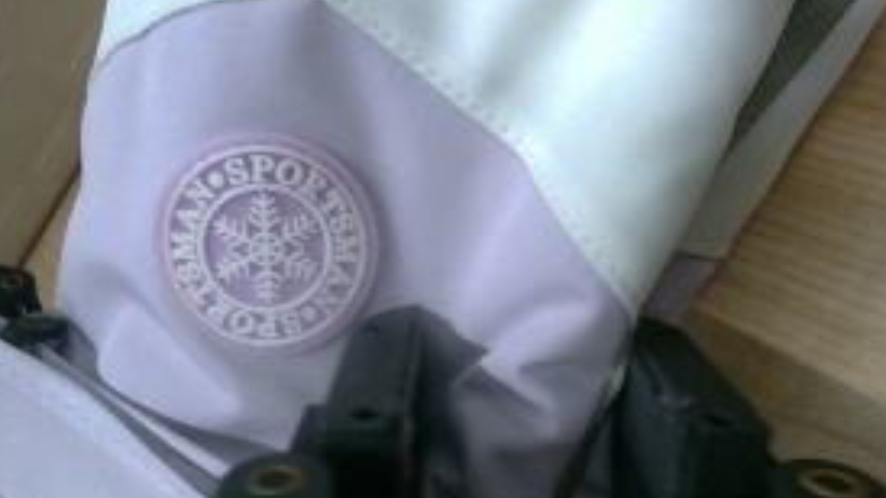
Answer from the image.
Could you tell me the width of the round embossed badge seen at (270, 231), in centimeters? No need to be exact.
3 centimeters.
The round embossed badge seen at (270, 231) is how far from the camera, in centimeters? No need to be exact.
9 centimeters.
